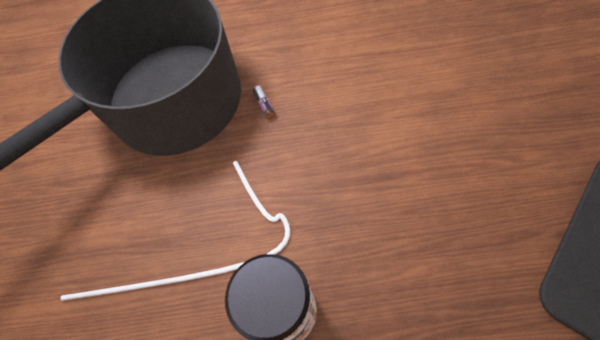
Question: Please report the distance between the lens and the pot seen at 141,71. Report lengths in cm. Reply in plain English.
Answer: 60.7 cm from the camera.

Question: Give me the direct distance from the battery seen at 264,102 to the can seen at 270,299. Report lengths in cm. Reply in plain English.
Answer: Looks like 29.1 cm.

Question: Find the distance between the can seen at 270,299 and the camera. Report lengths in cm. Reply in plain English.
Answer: About 34.0 cm from the camera.

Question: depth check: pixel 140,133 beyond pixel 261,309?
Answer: yes

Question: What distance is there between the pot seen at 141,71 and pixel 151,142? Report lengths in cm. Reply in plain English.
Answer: ~16.0 cm

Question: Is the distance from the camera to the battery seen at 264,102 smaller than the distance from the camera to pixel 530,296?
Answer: no

